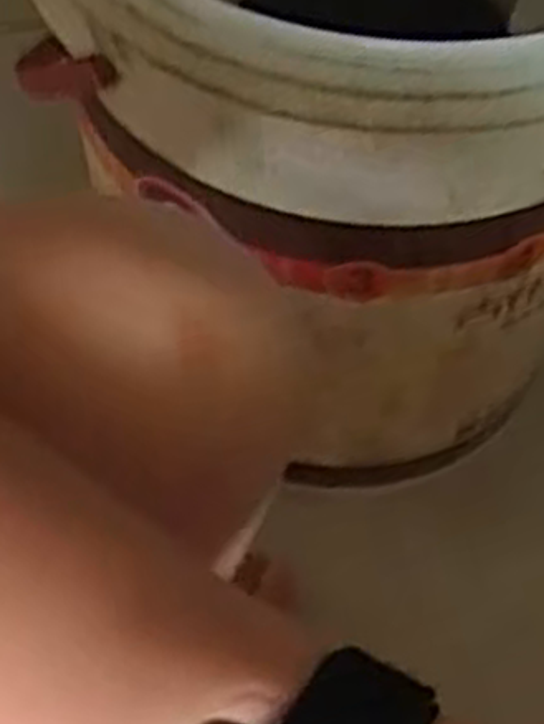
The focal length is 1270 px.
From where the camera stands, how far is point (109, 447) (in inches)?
11.53

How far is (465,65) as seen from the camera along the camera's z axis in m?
0.435

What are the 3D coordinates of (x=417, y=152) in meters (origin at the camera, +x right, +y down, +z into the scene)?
(0.053, -0.076, 0.465)

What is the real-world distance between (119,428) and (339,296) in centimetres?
27.9

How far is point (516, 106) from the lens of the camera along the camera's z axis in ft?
1.483

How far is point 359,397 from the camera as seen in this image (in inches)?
25.17

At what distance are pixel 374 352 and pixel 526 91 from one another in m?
0.181

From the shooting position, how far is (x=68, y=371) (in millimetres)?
289

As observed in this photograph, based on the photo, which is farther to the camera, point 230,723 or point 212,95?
point 212,95

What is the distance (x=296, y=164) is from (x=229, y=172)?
30mm

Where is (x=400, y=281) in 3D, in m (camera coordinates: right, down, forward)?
(0.055, -0.034, 0.549)

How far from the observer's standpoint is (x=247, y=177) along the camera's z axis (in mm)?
500

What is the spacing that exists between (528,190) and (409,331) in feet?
0.346

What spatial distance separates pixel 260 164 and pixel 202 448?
217 mm

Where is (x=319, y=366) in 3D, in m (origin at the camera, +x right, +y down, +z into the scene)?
(0.022, 0.002, 0.602)

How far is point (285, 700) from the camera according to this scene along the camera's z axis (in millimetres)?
215

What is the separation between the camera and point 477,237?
0.528 meters

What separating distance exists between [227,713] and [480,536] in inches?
22.52

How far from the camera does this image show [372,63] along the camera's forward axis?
432 millimetres
